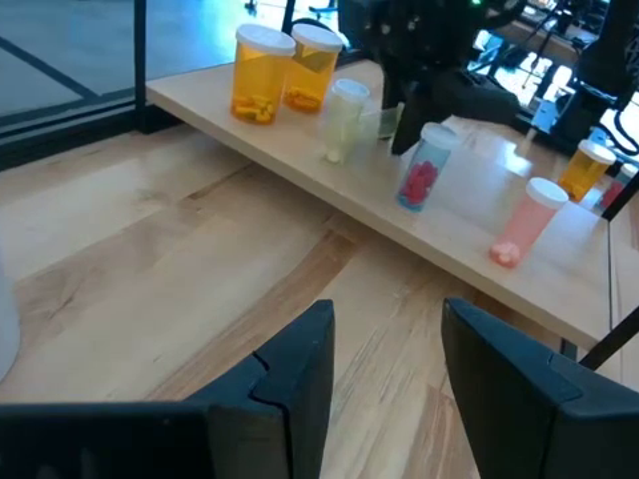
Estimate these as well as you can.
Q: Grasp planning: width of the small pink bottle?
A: Something like 2.2 centimeters.
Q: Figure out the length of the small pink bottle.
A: 6.5 centimeters end to end.
